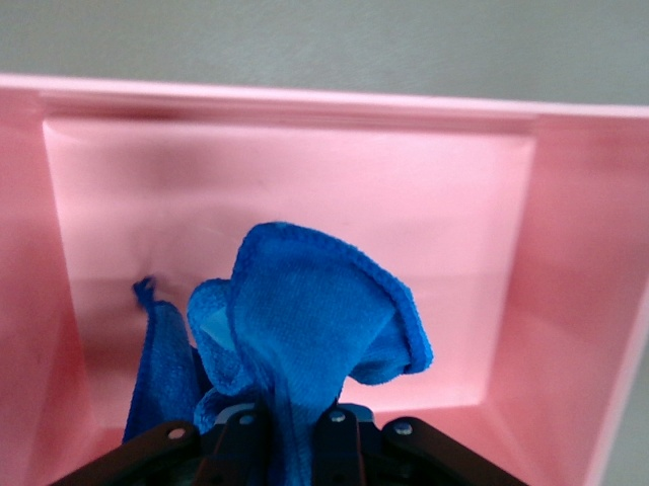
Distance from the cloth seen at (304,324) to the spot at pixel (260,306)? Approx. 2 centimetres
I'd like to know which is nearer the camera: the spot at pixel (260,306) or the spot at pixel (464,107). The spot at pixel (260,306)
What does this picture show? A dark gripper is holding a crumpled blue cloth over a pink bin that sits on a grey surface.
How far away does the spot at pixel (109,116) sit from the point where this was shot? Approx. 22 centimetres
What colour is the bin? The bin is pink.
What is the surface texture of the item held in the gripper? Soft and fuzzy, like terry cloth
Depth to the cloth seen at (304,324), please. Approx. 14 centimetres
